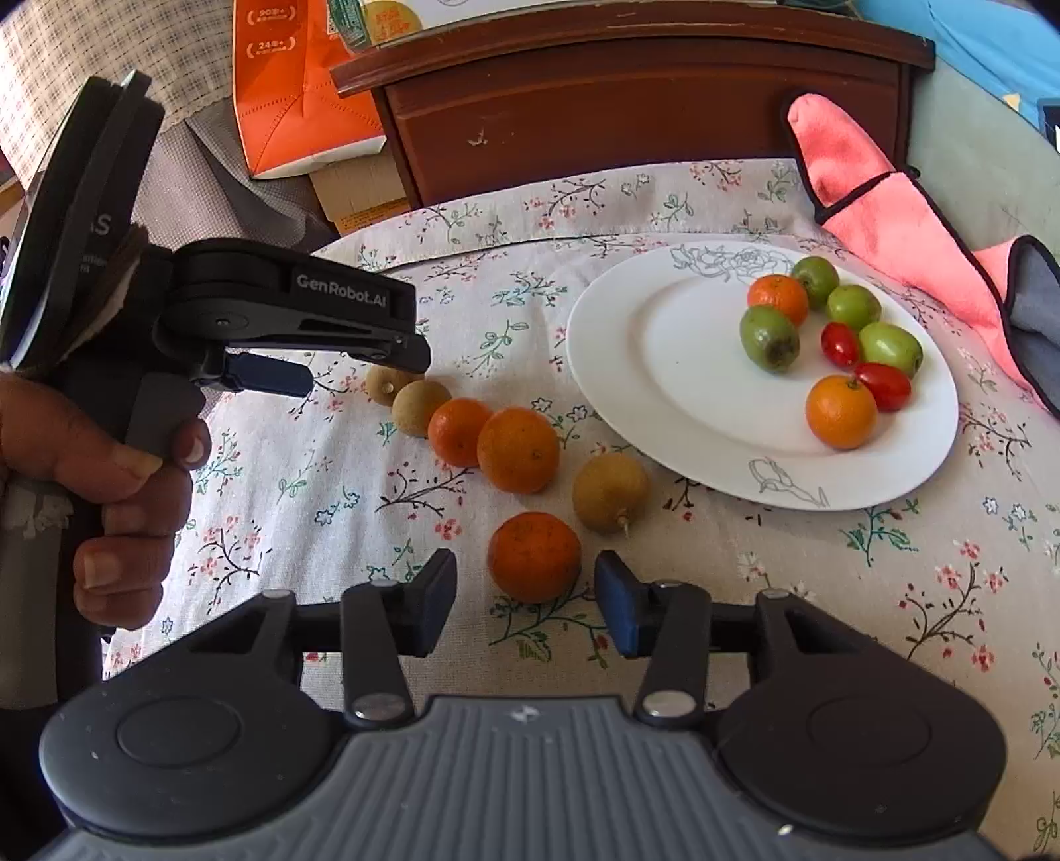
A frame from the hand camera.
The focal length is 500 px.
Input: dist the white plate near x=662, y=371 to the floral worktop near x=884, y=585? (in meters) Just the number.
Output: 0.138
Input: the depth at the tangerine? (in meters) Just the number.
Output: 0.154
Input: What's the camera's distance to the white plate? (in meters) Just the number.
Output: 0.225
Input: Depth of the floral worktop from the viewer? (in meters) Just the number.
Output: 0.140
